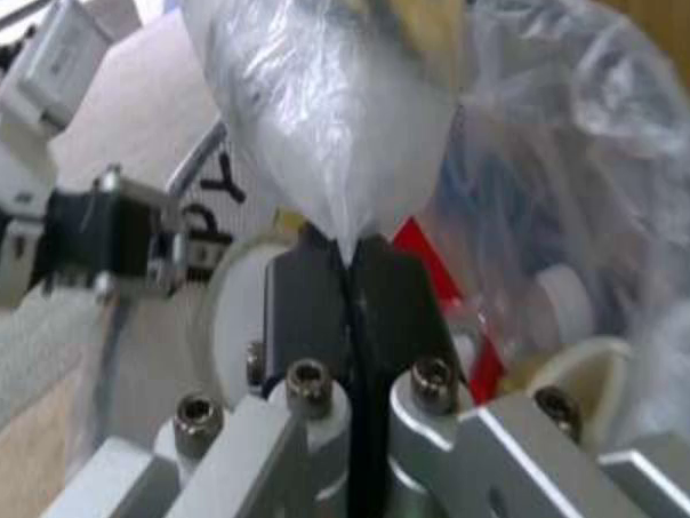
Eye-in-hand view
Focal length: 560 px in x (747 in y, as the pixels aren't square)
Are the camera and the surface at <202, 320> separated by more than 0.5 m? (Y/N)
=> N
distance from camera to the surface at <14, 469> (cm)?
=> 81.7 cm
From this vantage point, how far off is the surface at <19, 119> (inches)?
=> 8.5 in
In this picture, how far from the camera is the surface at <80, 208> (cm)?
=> 22.6 cm
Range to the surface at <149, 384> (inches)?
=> 10.8 in
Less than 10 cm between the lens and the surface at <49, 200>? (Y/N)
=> N
